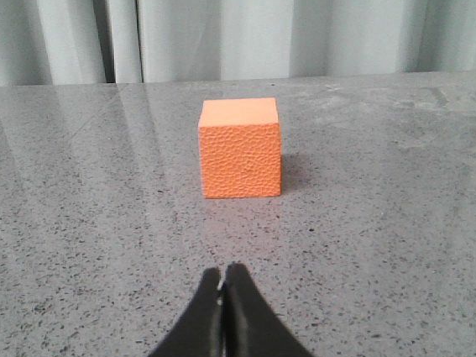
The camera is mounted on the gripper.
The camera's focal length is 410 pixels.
Along the gripper's own up/down axis, how far is the orange cube located at (238, 128) from the gripper's pointing line in inches?
Answer:
0.2 inches up
I want to know how far the orange cube located at (238, 128) is from the camera.
A. 23.4 inches
B. 47.4 inches
C. 96.1 inches
D. 11.5 inches
Answer:
D
